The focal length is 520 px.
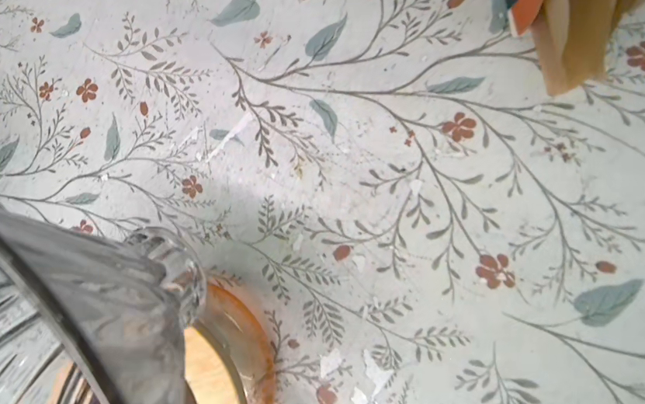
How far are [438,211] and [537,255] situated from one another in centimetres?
5.2

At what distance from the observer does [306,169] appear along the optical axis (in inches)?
13.19

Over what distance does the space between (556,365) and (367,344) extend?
93 mm

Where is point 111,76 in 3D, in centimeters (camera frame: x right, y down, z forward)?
(-15.1, -8.4, 34.6)

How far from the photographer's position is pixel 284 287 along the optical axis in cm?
33.7

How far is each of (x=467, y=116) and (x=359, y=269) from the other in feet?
0.337

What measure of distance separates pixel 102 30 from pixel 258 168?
0.150 m

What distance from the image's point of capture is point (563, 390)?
0.326 m

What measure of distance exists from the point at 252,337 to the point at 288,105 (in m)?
0.136

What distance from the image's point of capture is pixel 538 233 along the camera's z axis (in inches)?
12.82

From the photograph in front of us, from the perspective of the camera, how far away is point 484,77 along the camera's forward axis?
326mm

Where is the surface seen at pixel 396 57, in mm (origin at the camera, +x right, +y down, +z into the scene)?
(40, -82, 330)

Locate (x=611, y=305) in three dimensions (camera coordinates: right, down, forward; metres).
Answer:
(0.138, 0.047, 0.324)

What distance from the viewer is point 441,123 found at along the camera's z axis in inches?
12.94

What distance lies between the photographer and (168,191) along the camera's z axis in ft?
1.124

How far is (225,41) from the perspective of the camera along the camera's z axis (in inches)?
13.33

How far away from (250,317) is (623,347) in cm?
18.9

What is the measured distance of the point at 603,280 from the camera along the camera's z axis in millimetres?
324
